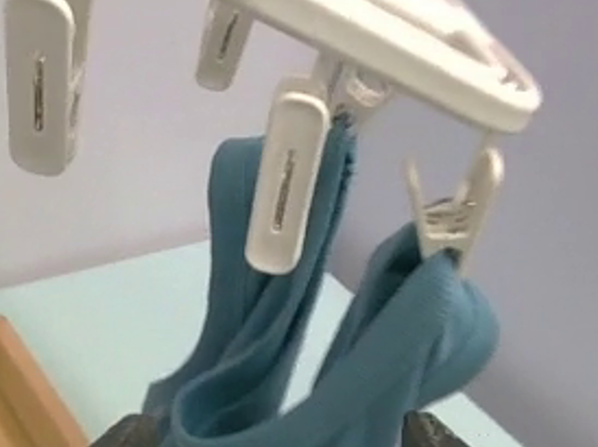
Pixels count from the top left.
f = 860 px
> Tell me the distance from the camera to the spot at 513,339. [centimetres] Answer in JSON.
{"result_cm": 83.0}
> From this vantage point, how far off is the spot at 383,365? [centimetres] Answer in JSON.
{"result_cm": 29.4}
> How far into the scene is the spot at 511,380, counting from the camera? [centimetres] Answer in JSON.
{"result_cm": 83.9}
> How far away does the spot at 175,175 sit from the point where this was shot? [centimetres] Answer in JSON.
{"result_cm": 80.5}
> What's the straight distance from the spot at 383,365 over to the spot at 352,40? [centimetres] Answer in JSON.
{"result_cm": 12.0}
